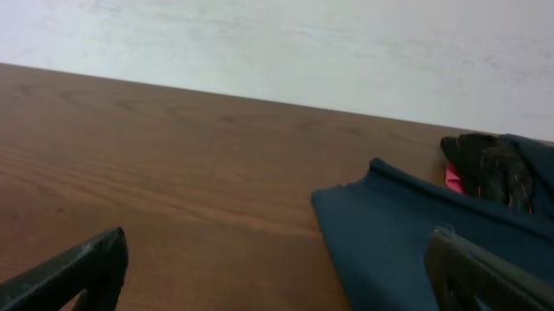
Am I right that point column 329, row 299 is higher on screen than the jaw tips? no
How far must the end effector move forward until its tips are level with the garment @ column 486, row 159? 28.8 cm
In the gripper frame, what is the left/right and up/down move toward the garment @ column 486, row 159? 28.3 cm right / 12.0 cm down
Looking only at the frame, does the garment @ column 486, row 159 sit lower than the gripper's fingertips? no
